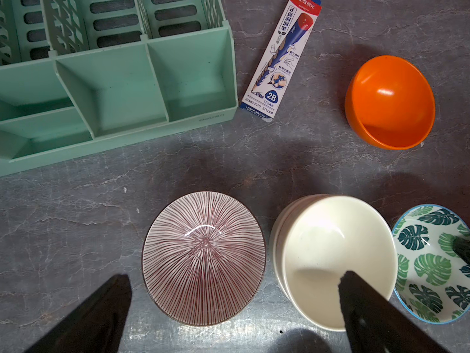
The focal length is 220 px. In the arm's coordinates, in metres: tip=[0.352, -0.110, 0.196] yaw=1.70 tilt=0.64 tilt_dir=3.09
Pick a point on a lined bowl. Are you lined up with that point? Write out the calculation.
Lined bowl: at (204, 255)
Going straight down, the gripper lands at: (216, 230)
Error right in the image ≈ -0.013 m
Error up in the image ≈ -0.025 m
Image right, in the arm's axes = (cos(yaw), sin(yaw)) = (cos(1.70), sin(1.70)) = (-0.129, 0.992)
Image up, in the arm's axes = (-sin(yaw), cos(yaw)) = (-0.992, -0.129)
Move = error right * image right + error up * image up = -0.013 * (-0.129, 0.992) + (-0.025) * (-0.992, -0.129) = (0.026, -0.010) m
Goal = tip + move = (0.352, -0.110) + (0.026, -0.010) = (0.378, -0.120) m
Distance to move = sqrt(0.026^2 + (-0.010)^2) = 0.028 m
Lined up (within 0.02 m)? 0.028 >= 0.02, so no
